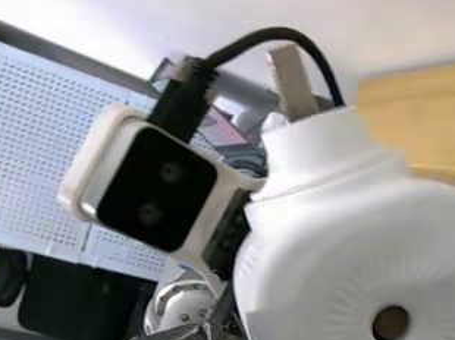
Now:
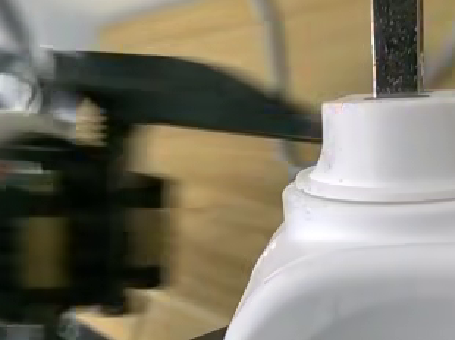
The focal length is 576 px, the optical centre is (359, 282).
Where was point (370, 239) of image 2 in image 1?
moved
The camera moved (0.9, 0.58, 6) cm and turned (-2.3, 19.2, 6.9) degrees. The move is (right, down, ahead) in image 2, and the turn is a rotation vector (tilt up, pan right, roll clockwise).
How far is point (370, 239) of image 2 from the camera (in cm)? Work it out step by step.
Same point in image 1: it moved, so can't triangulate
Estimated depth ≈ 7.6 cm
